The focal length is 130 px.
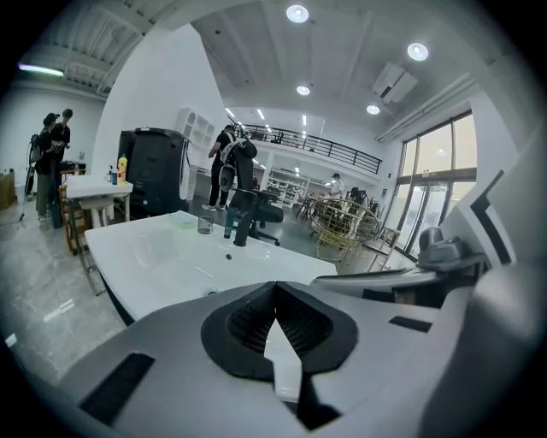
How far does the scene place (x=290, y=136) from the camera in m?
5.829

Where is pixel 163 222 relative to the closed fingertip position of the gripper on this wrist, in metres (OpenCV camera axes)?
(-0.413, -0.037, 0.281)

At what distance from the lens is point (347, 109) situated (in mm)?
4275

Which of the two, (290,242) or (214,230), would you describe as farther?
(290,242)

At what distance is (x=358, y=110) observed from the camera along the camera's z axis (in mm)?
4081

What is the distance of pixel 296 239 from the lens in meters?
2.042

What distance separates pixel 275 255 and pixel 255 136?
7.248 m

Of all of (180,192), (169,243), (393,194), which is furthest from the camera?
(393,194)

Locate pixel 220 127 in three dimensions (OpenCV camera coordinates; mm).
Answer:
(-1491, -2515, 3005)

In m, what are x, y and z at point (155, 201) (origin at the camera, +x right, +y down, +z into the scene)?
(-1.251, -0.179, 1.073)

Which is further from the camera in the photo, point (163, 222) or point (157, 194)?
point (157, 194)

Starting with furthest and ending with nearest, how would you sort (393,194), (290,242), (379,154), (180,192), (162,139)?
1. (379,154)
2. (393,194)
3. (290,242)
4. (180,192)
5. (162,139)

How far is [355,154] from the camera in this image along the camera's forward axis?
5105 millimetres

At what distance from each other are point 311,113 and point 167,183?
6.904 meters

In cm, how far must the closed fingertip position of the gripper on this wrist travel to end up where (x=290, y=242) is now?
181.9

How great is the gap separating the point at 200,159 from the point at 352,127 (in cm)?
667.7

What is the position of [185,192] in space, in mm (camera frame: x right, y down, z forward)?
(-1190, -357, 1535)

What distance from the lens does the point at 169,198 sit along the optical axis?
123.8 cm

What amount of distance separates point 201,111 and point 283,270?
11.659 feet

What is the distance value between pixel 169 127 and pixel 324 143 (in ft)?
19.683

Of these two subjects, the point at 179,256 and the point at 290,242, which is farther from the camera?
the point at 290,242

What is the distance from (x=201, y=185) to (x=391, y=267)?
4.487m

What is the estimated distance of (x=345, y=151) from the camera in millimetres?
5231

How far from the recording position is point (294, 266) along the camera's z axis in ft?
1.273

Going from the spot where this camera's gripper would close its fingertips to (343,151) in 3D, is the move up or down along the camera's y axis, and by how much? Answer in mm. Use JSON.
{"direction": "up", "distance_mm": 3192}

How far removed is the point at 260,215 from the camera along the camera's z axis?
4.063ft

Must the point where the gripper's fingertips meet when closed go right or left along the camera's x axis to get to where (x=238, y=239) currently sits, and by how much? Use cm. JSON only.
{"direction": "left", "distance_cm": 12.2}
